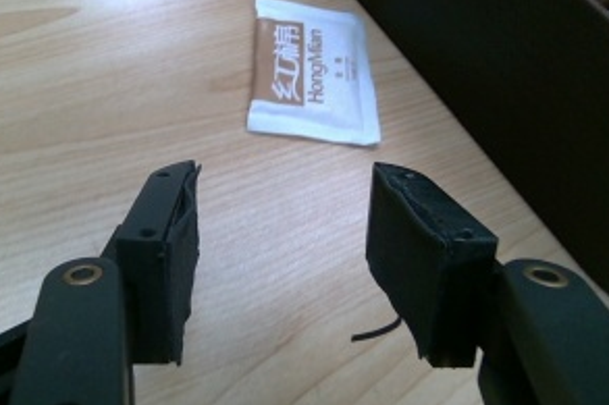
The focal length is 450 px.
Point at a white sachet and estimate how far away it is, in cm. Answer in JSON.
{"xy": [314, 100], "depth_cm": 17.1}
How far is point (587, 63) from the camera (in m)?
0.130
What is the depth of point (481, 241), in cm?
6.9
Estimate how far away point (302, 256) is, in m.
0.142
